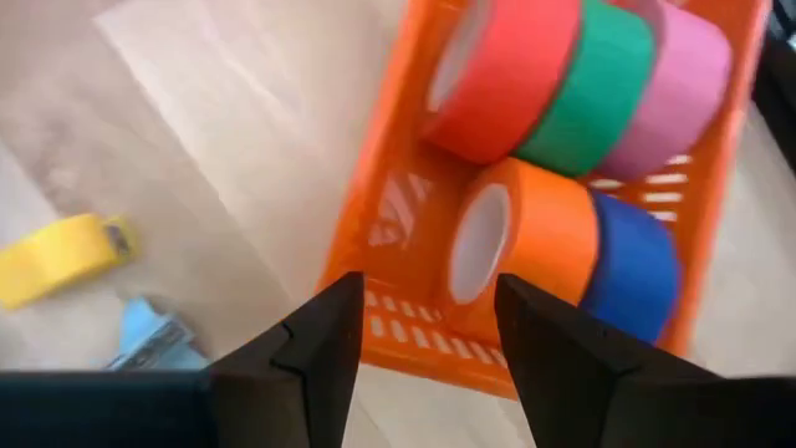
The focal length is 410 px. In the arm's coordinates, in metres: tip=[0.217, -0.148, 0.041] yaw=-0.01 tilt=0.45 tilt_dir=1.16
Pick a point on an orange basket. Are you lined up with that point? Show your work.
Orange basket: pixel (396, 224)
Spot straight below the gripper: (397, 275)
Error right in the picture ≈ -0.001 m
Error up in the picture ≈ 0.020 m
Picture right, in the arm's axes = (cos(yaw), sin(yaw)) = (cos(-0.01), sin(-0.01)) = (1.000, -0.010)
Picture up, in the arm's axes = (-sin(yaw), cos(yaw)) = (0.010, 1.000)
Move = error right × picture right + error up × picture up = -0.001 × (1.000, -0.010) + 0.020 × (0.010, 1.000) = (-0.001, 0.020) m
Target = tip + move = (0.217, -0.148) + (-0.001, 0.020) = (0.216, -0.128) m
Distance to move = √((-0.001)² + 0.020²) = 0.02002 m
Lined up (within 0.02 m)? 0.02002 ≥ 0.02, so no
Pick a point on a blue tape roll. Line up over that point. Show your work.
Blue tape roll: pixel (634, 285)
Spot straight below the gripper: (397, 275)
Error right in the picture ≈ 0.058 m
Error up in the picture ≈ 0.001 m
Picture right, in the arm's axes = (cos(yaw), sin(yaw)) = (cos(-0.01), sin(-0.01)) = (1.000, -0.010)
Picture up, in the arm's axes = (-sin(yaw), cos(yaw)) = (0.010, 1.000)
Move = error right × picture right + error up × picture up = 0.058 × (1.000, -0.010) + 0.001 × (0.010, 1.000) = (0.058, 0.000) m
Target = tip + move = (0.217, -0.148) + (0.058, 0.000) = (0.275, -0.148) m
Distance to move = √(0.058² + 0.000²) = 0.058 m
Lined up already (within 0.02 m)? 0.058 ≥ 0.02, so no
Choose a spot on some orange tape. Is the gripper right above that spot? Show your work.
Orange tape: pixel (526, 230)
Spot straight below the gripper: (397, 275)
Error right in the picture ≈ 0.026 m
Error up in the picture ≈ 0.016 m
Picture right, in the arm's axes = (cos(yaw), sin(yaw)) = (cos(-0.01), sin(-0.01)) = (1.000, -0.010)
Picture up, in the arm's axes = (-sin(yaw), cos(yaw)) = (0.010, 1.000)
Move = error right × picture right + error up × picture up = 0.026 × (1.000, -0.010) + 0.016 × (0.010, 1.000) = (0.026, 0.016) m
Target = tip + move = (0.217, -0.148) + (0.026, 0.016) = (0.243, -0.132) m
Distance to move = √(0.026² + 0.016²) = 0.031 m
Lined up (within 0.02 m)? 0.031 ≥ 0.02, so no
